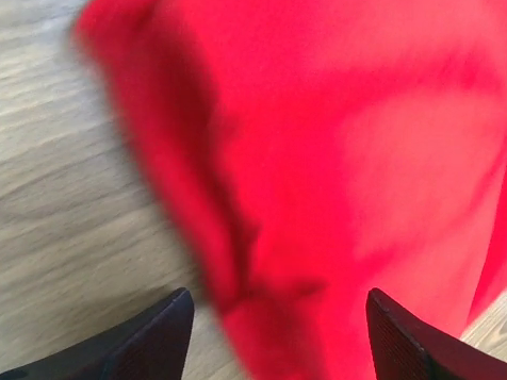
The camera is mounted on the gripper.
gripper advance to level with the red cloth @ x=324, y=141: 4.4 centimetres.
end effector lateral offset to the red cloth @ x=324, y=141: 1.7 centimetres to the right.
